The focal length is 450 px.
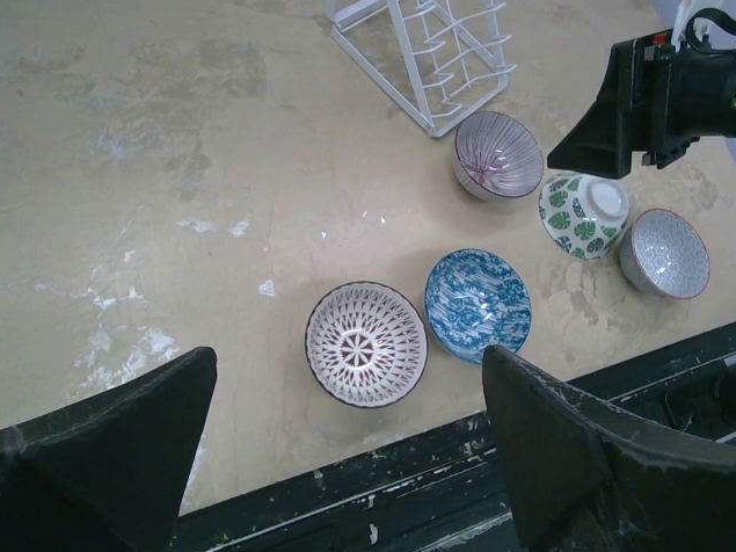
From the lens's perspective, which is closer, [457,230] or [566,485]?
[566,485]

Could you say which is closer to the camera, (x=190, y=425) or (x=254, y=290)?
(x=190, y=425)

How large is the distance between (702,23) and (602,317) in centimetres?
32.8

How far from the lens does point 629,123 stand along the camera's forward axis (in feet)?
1.127

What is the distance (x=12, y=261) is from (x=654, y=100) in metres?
0.548

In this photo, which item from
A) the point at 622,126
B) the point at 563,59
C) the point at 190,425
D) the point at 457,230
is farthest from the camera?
the point at 563,59

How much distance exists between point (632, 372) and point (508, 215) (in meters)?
0.245

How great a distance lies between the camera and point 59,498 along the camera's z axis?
74 millimetres

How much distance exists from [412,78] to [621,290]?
0.376 m

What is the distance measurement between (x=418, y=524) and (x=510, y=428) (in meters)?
0.361

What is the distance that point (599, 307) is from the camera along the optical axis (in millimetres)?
558

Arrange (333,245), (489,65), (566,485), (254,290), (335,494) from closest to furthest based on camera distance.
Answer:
(566,485) < (335,494) < (254,290) < (333,245) < (489,65)

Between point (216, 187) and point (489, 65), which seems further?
point (489, 65)

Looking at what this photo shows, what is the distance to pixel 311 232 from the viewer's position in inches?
19.14

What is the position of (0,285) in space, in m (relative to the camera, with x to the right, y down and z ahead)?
(-0.322, 0.009, 0.394)

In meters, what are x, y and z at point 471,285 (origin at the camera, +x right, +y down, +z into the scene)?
(0.114, 0.011, 0.498)

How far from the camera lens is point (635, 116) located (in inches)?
13.45

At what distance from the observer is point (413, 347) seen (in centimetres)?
43.0

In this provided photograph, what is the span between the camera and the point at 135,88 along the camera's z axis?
0.483 meters

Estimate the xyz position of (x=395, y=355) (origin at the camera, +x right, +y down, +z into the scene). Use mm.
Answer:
(27, 78, 445)

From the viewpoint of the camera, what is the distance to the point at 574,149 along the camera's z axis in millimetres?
395

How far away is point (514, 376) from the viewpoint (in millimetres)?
116
